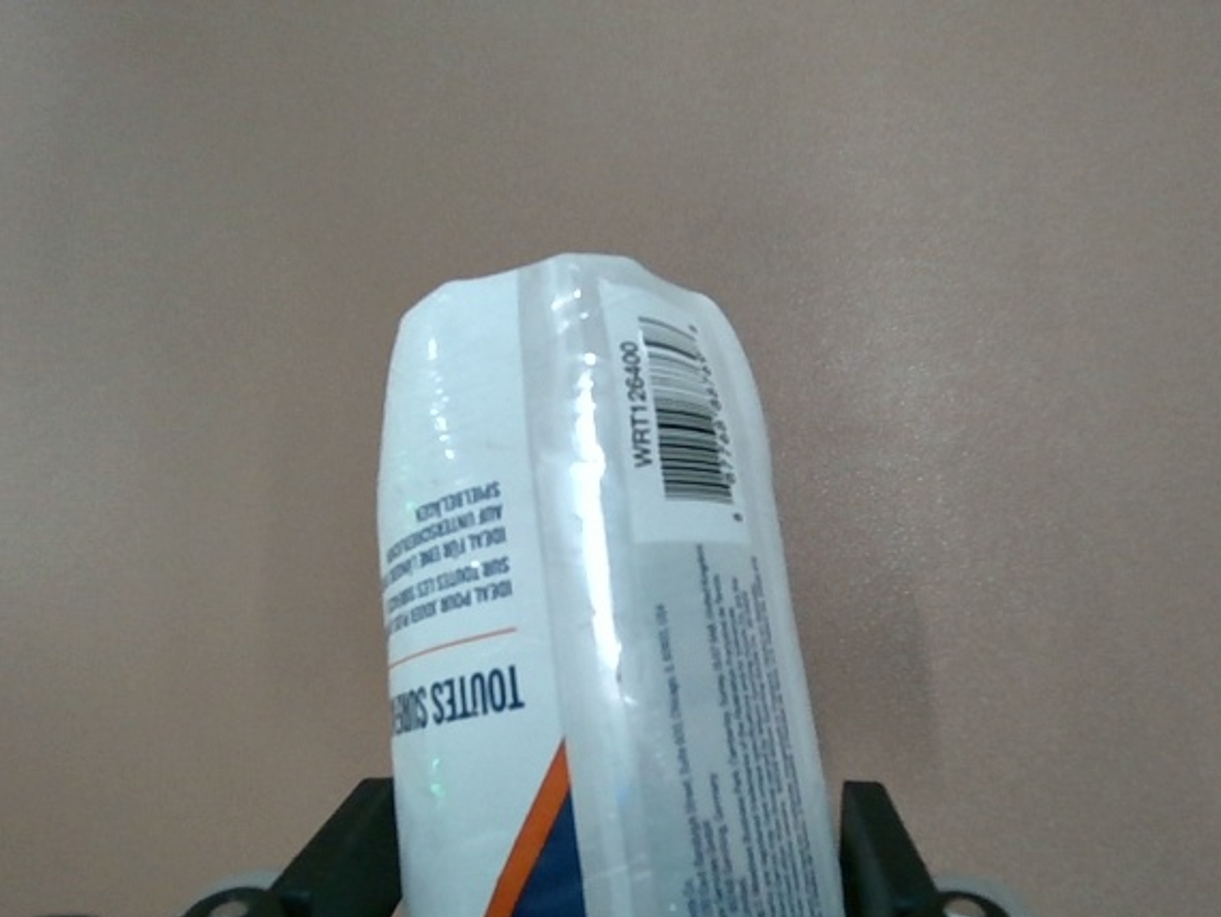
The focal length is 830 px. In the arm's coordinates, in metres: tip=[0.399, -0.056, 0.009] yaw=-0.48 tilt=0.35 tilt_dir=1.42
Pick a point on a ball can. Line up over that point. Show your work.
Ball can: at (594, 686)
Where the gripper would land: (622, 837)
Offset right in the picture: about 0.009 m (measured in the arm's xy plane; from this camera angle, the point appears left of the landing spot)
Offset up in the picture: about 0.026 m
Picture right, in the arm's axes = (cos(yaw), sin(yaw)) = (cos(-0.48), sin(-0.48)) = (0.887, -0.462)
Picture up, in the arm's axes = (-sin(yaw), cos(yaw)) = (0.462, 0.887)
Move = offset right * picture right + offset up * picture up = 0.009 * (0.887, -0.462) + 0.026 * (0.462, 0.887) = (0.020, 0.019) m
Target = tip + move = (0.399, -0.056) + (0.020, 0.019) = (0.419, -0.037) m
Length of the move = sqrt(0.020^2 + 0.019^2) = 0.028 m
Lined up to begin with (within 0.02 m)? 0.028 >= 0.02, so no
